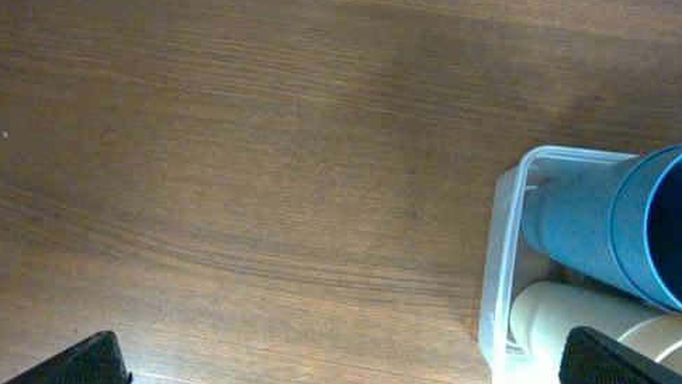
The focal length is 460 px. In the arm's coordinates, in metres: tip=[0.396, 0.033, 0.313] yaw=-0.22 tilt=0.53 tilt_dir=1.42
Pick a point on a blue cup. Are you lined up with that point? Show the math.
Blue cup: pixel (671, 224)
Spot straight below the gripper: (362, 256)
Error right in the picture ≈ 0.206 m
Error up in the picture ≈ 0.030 m
Picture right, in the arm's axes = (cos(yaw), sin(yaw)) = (cos(-0.22), sin(-0.22)) = (0.976, -0.218)
Picture up, in the arm's axes = (-sin(yaw), cos(yaw)) = (0.218, 0.976)
Move = error right × picture right + error up × picture up = 0.206 × (0.976, -0.218) + 0.030 × (0.218, 0.976) = (0.208, -0.016) m
Goal = tip + move = (0.396, 0.033) + (0.208, -0.016) = (0.604, 0.017) m
Length of the move = √(0.208² + (-0.016)²) = 0.209 m
Lined up (within 0.02 m)? 0.209 ≥ 0.02, so no
